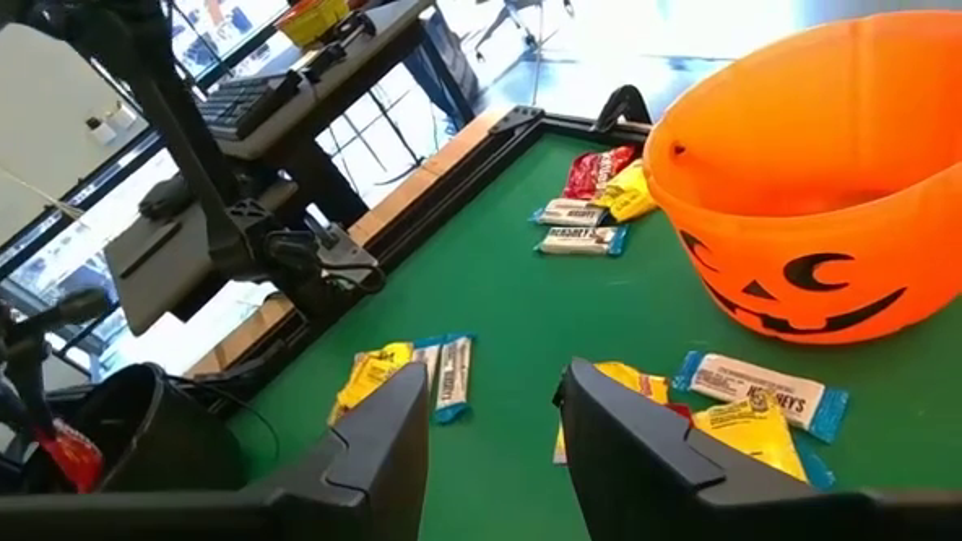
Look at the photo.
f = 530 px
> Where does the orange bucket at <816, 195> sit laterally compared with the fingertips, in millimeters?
Roughly 257 millimeters to the right.
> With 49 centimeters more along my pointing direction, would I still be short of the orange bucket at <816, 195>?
no
